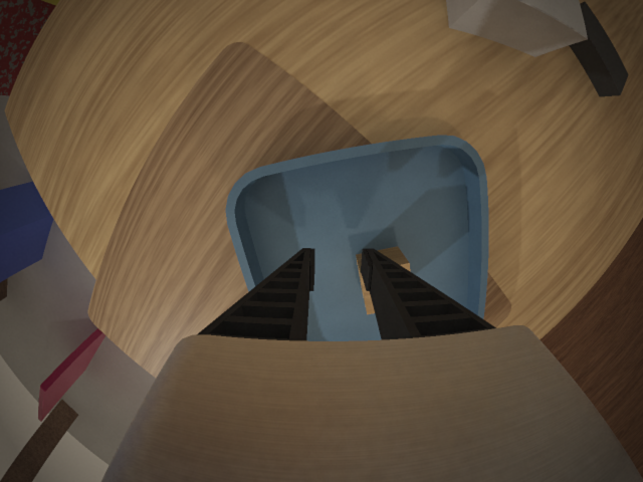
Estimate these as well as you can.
the spot at pixel (164, 108) z-depth: 6 in
farther item, the spot at pixel (530, 78) vs the box @ (519, 24): the spot at pixel (530, 78)
distance between the spot at pixel (284, 94) and the tray @ (363, 214): 4 in
depth at the tray @ (363, 214): 7 in
distance from camera to the spot at pixel (485, 49): 5 in
the spot at pixel (198, 224) depth: 7 in
sensor-to-spot at pixel (284, 94) distance: 6 in
